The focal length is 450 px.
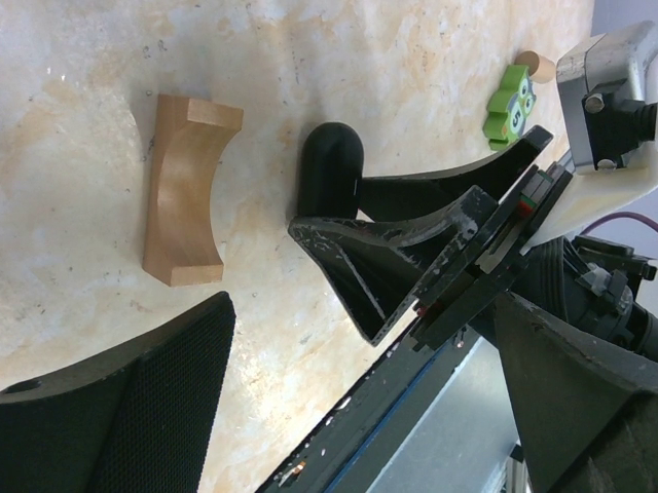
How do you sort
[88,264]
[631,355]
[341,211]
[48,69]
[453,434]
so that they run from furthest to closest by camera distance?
[453,434], [341,211], [88,264], [48,69], [631,355]

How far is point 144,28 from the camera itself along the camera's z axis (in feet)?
0.574

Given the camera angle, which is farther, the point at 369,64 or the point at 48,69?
the point at 369,64

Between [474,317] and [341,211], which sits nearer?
[474,317]

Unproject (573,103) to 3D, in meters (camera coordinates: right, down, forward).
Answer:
(0.077, -0.045, 0.133)

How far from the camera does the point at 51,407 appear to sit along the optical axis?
2.54 inches

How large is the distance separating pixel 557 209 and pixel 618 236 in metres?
0.700

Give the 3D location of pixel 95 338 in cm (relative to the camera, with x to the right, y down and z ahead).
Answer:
(-9.8, 3.9, 19.4)

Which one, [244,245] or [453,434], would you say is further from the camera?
[453,434]

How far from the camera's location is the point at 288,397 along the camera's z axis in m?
0.296

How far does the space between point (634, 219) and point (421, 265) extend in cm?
68.2

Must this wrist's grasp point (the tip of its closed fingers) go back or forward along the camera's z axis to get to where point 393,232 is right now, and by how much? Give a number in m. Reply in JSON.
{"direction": "forward", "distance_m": 0.044}

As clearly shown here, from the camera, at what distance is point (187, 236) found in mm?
196

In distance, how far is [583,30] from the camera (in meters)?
0.521

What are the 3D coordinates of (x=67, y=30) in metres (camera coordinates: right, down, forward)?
(-0.089, -0.074, 0.158)

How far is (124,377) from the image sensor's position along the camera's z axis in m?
0.084

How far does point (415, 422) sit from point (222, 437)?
242 mm

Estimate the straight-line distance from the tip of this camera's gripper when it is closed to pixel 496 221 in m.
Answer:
0.055

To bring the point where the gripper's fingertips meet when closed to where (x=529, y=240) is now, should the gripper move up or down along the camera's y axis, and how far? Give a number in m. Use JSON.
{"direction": "up", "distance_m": 0.021}

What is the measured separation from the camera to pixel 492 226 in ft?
0.500

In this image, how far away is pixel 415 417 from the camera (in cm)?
43.8

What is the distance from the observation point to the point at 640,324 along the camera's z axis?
176 millimetres

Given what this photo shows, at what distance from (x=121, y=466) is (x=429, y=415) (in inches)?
16.96

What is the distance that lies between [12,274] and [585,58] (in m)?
0.207

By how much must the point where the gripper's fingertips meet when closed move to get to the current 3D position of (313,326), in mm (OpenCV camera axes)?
(-22, 33, 147)

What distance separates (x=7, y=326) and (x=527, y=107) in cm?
42.7

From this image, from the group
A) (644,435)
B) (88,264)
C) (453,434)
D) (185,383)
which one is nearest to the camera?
(644,435)
